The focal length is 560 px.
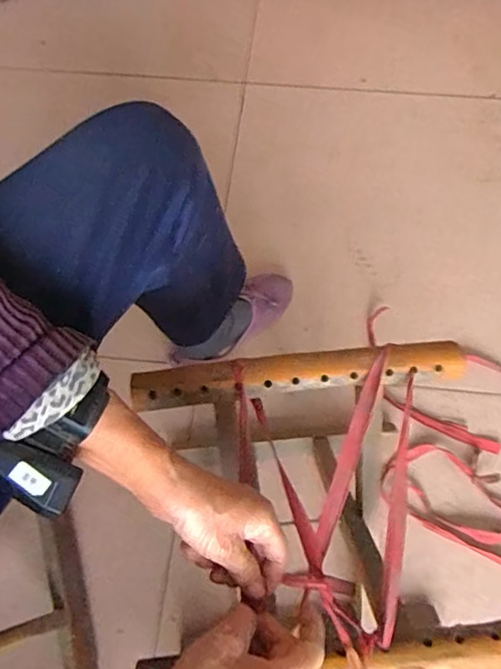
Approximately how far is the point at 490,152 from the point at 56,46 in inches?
34.90

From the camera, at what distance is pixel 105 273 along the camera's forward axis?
0.43 meters

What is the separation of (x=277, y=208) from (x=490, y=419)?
464mm

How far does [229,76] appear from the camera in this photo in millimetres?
1089

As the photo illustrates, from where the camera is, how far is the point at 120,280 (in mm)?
436

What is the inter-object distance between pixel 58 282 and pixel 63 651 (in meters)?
0.48

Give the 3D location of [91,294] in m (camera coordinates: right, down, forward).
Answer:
(-0.121, -0.032, 0.428)

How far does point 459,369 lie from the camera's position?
0.53 meters

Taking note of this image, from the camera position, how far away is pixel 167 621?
0.72 metres

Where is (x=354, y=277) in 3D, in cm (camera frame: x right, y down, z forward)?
(16.8, -9.6, 90.2)

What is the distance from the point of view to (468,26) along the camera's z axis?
114.0 centimetres

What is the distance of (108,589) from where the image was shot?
729 millimetres

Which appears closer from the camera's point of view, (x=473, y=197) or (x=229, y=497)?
(x=229, y=497)

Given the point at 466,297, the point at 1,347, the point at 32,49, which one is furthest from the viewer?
the point at 32,49

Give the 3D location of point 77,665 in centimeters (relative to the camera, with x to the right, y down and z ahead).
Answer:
(-19.8, 37.6, 67.1)

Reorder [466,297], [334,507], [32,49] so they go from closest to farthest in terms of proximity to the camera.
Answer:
1. [334,507]
2. [466,297]
3. [32,49]

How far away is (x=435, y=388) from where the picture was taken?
0.82m

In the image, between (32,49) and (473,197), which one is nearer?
(473,197)

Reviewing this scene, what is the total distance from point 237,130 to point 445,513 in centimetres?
72.9

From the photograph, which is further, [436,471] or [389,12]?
[389,12]

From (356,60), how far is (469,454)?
31.05 inches

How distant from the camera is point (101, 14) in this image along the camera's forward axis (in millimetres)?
1203

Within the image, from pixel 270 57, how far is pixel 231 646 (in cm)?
106.8
